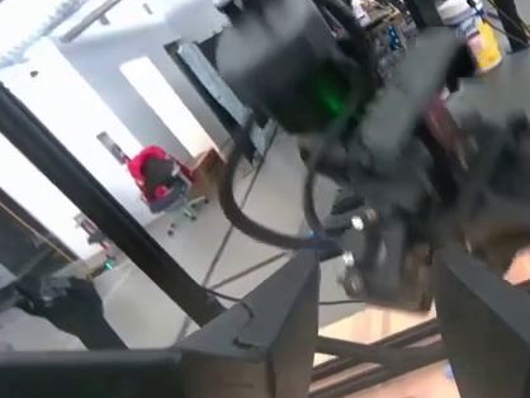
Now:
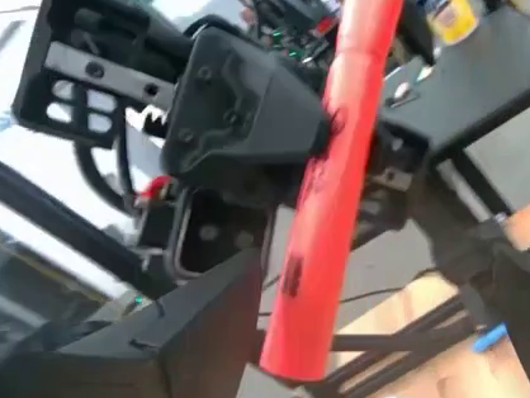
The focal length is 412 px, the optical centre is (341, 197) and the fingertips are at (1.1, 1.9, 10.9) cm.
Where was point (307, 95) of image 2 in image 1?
[406, 103]
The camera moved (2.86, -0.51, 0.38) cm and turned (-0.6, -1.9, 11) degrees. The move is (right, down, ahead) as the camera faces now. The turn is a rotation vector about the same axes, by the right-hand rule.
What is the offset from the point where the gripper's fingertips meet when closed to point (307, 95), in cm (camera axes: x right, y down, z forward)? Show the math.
In image 1: (406, 103)
Lens distortion: small
With the camera's turn undone = (406, 103) rotated by (0.6, 1.9, -11) degrees = (400, 86)
Shift in x = 400 - 307 = 93 px
Pixels from centre = 400 - 341 = 59 px
Depth = (focal length * move right - pixels from centre * move ahead) / shift = (412 * 2.86 - 59 * 0.38) / 93 = (1178.32 - 22.42) / 93 = 1155.9 / 93 = 12.4 cm
Right of the camera = (x - centre x) * depth / focal length = (307 - 341) * 12.4 / 412 = -1.0 cm
Down from the camera = (y - centre y) * depth / focal length = (95 - 197) * 12.4 / 412 = -3.1 cm
Offset = (right, down, depth) - fingertips = (-1.0, -3.1, 12.4) - (1.1, 1.9, 10.9) = (-2.1, -5.0, 1.5) cm
Would the fingertips close on that exact spot? no
